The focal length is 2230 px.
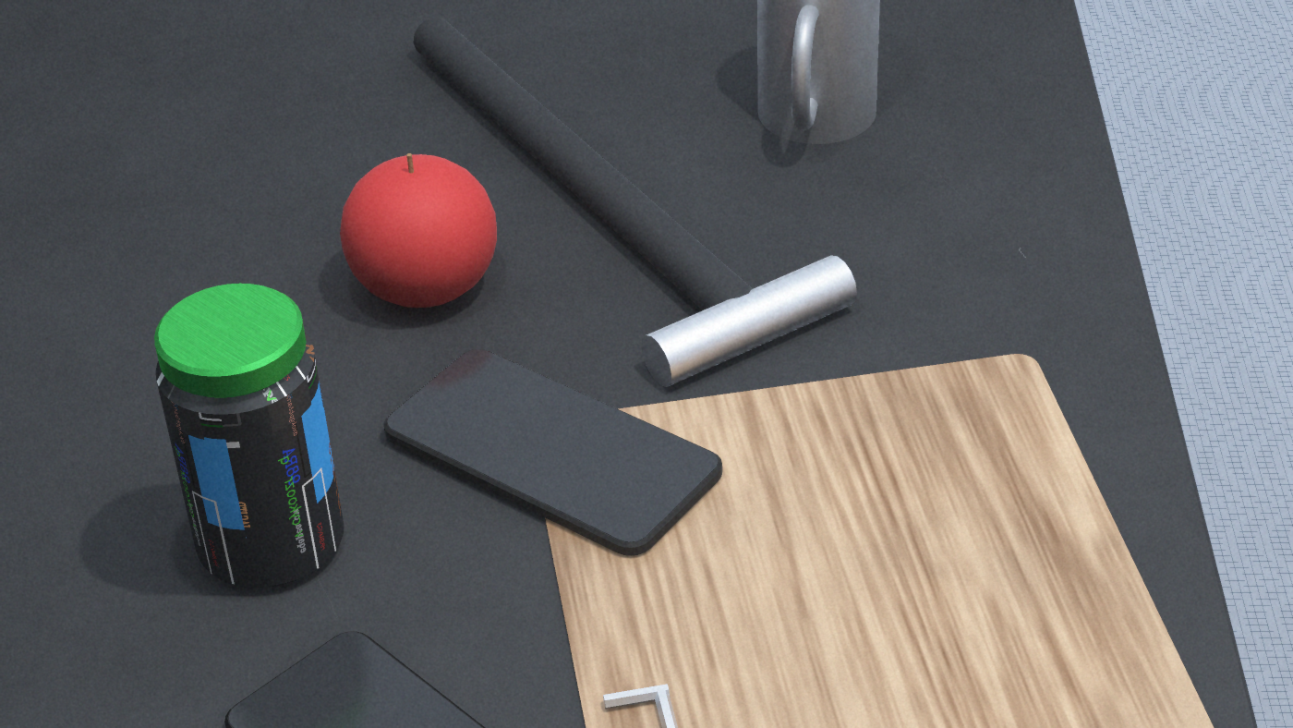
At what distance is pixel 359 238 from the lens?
3.592 feet

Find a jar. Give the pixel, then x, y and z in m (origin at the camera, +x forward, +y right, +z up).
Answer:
(248, 434), at (0.920, -0.164, -0.029)

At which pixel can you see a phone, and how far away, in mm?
(555, 451), 1030 mm

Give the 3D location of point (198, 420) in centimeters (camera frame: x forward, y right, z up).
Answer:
(91.7, -18.4, -2.3)

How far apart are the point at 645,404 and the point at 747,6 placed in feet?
1.219

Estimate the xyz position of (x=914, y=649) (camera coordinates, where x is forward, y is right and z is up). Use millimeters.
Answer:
(938, 113, -120)

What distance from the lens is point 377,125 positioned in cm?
126.5

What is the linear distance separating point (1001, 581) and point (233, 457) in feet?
1.092

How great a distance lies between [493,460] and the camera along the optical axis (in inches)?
40.43

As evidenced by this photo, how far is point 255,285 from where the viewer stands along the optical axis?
37.19 inches

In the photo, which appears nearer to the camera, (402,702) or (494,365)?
(402,702)

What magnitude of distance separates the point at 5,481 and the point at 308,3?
44.0 cm

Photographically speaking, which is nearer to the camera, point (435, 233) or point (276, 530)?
point (276, 530)

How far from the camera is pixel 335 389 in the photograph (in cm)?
108.7

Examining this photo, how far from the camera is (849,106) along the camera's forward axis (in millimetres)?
1223

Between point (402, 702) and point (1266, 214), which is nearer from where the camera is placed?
point (402, 702)

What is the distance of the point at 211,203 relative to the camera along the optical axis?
3.976 ft

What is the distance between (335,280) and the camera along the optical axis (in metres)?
1.154

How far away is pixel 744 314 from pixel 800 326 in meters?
0.035
